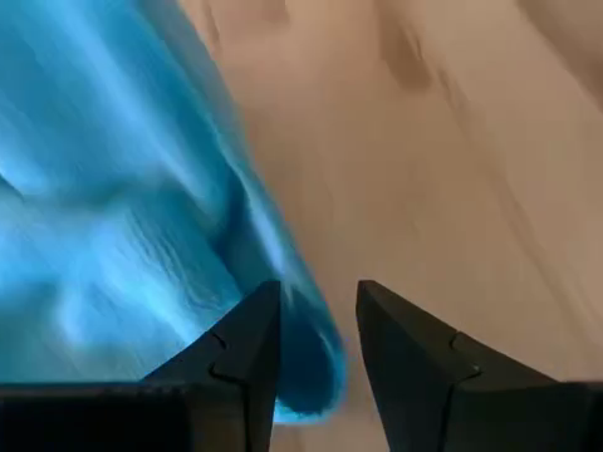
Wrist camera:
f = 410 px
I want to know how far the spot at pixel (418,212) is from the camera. It's roughly 135 millimeters from the lens.
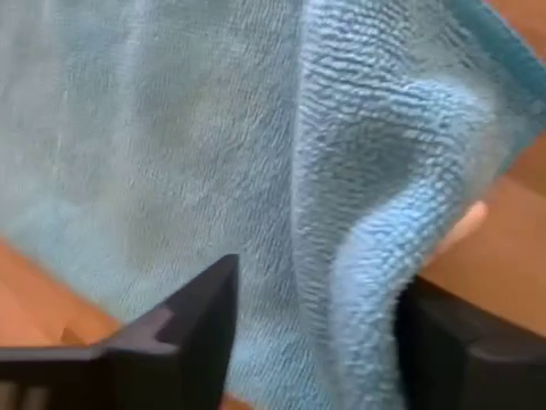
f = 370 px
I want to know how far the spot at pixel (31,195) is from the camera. It's roughly 193 millimeters from the lens.
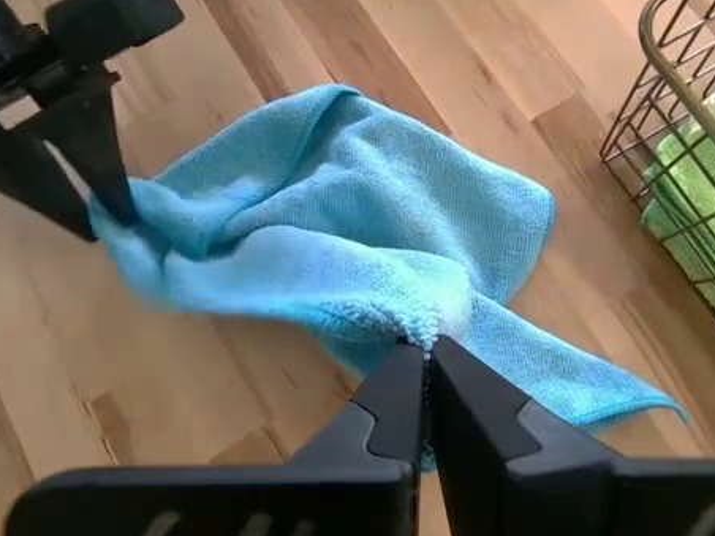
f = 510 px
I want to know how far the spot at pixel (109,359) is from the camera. It's roughly 302 millimeters from the lens.
